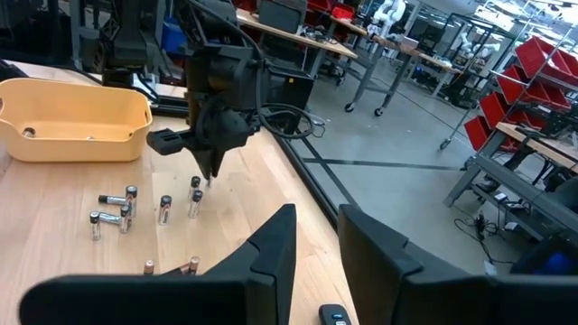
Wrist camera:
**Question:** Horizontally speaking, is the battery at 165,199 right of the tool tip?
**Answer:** No

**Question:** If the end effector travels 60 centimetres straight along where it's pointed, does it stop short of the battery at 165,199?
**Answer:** No

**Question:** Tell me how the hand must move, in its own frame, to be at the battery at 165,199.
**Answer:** 18.1 centimetres to the left; 12.8 centimetres down; 25.6 centimetres forward

